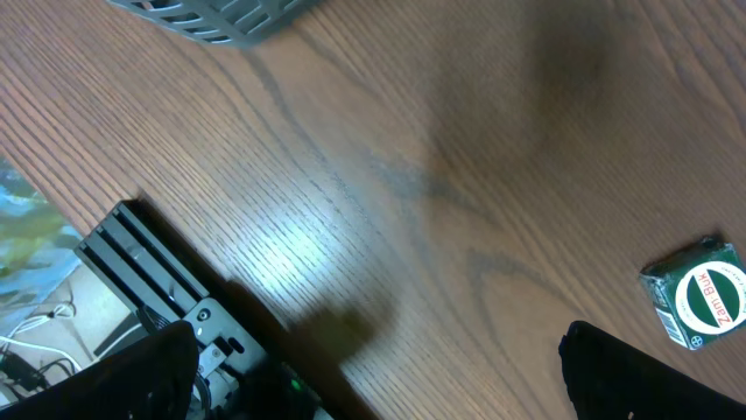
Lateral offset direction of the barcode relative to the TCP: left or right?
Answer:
right
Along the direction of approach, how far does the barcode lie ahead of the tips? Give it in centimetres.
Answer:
15.9cm
